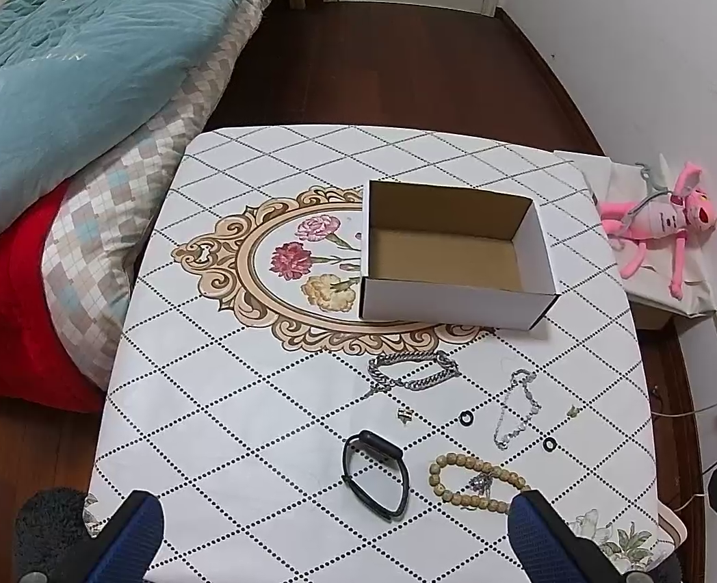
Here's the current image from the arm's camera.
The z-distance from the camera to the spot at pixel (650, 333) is 909 mm.
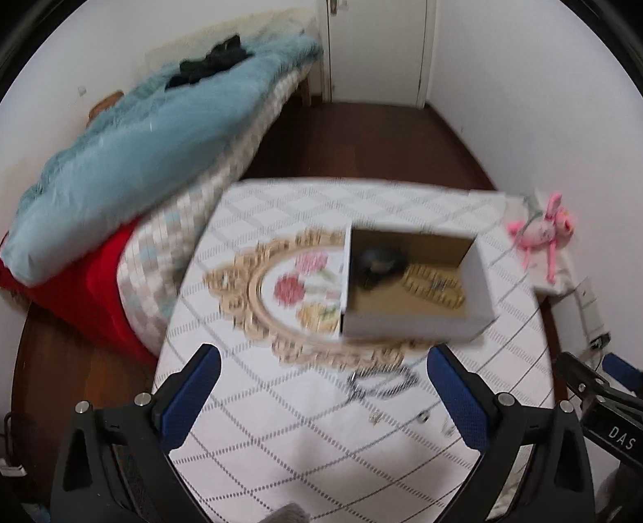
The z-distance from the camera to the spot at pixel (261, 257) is 369 mm.
